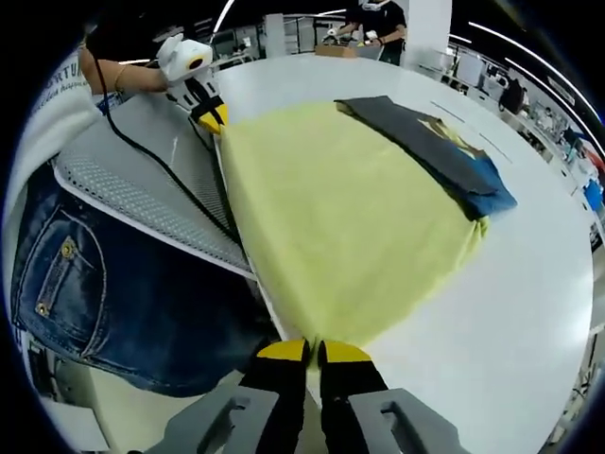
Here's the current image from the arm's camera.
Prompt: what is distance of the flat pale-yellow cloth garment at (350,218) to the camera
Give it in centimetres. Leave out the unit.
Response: 16.6

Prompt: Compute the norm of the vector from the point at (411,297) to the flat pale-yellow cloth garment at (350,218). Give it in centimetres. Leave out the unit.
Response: 8.2

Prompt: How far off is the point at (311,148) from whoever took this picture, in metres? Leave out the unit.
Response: 0.217

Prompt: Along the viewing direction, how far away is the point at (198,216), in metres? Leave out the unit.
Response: 0.150

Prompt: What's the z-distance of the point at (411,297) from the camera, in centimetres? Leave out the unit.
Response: 13.0

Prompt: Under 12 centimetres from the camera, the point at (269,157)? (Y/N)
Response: N

